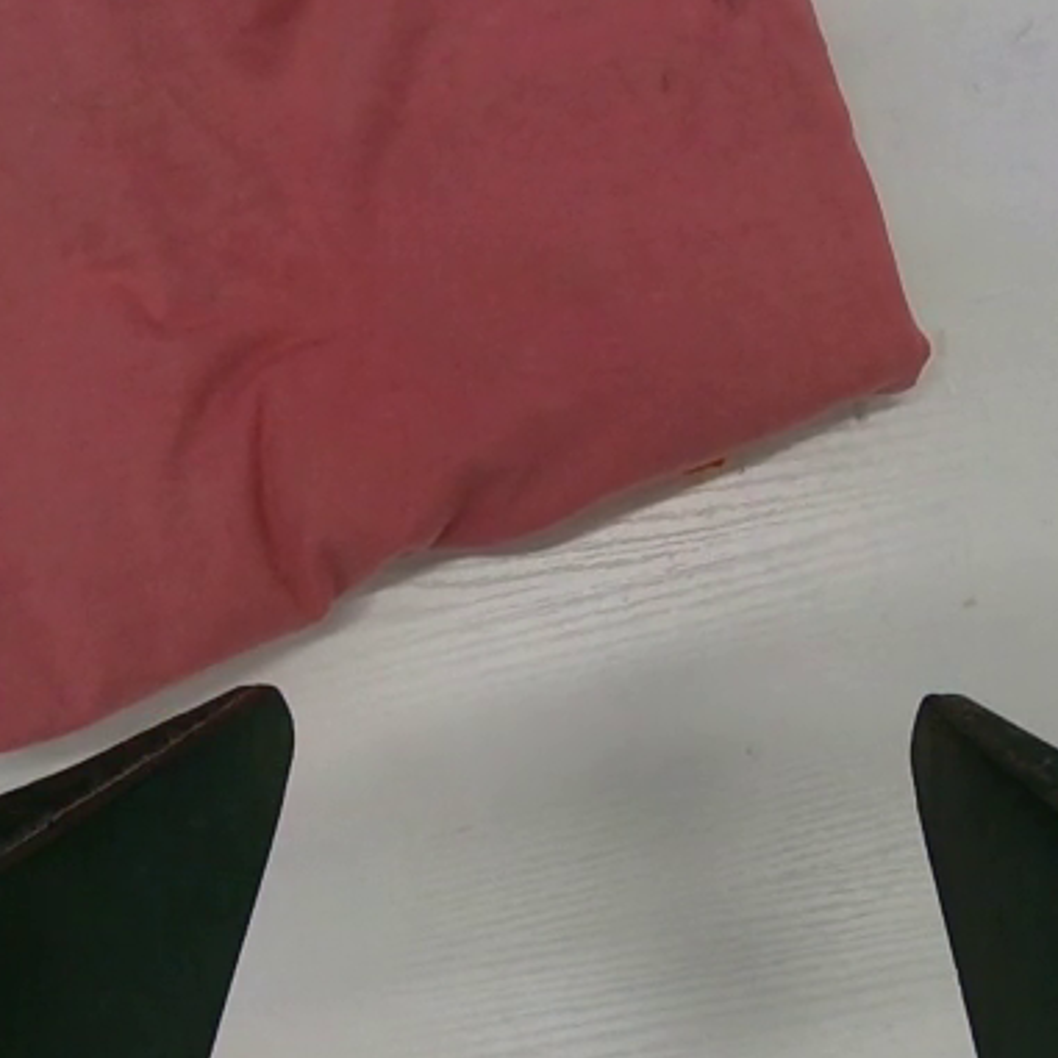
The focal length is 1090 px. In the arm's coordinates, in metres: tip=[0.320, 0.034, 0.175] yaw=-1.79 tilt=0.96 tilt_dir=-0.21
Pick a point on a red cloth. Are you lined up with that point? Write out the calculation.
Red cloth: at (226, 256)
Where the gripper would land if lowered straight down: (625, 695)
Gap right in the picture ≈ -0.104 m
Gap up in the picture ≈ 0.112 m
Picture right, in the arm's axes = (cos(yaw), sin(yaw)) = (cos(-1.79), sin(-1.79)) = (-0.217, -0.976)
Picture up, in the arm's axes = (-sin(yaw), cos(yaw)) = (0.976, -0.217)
Move = gap right · picture right + gap up · picture up = -0.104 · (-0.217, -0.976) + 0.112 · (0.976, -0.217) = (0.132, 0.077) m
New position = tip + move = (0.320, 0.034) + (0.132, 0.077) = (0.452, 0.111) m
Length of the move = √(0.132² + 0.077²) = 0.153 m
Lined up (within 0.02 m)? 0.153 ≥ 0.02, so no
